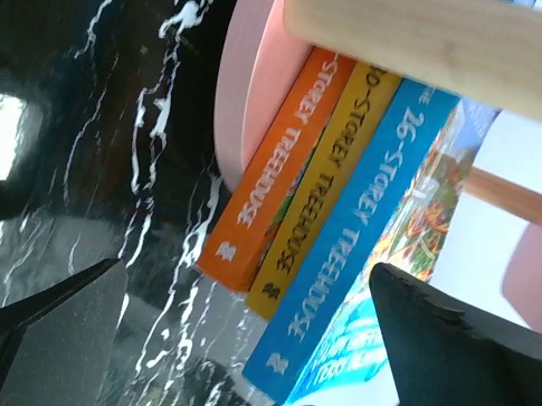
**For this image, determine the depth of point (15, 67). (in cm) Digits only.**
11.4

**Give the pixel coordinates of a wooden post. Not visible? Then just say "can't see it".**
(452, 40)

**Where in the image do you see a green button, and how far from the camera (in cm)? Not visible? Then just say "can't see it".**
can't see it

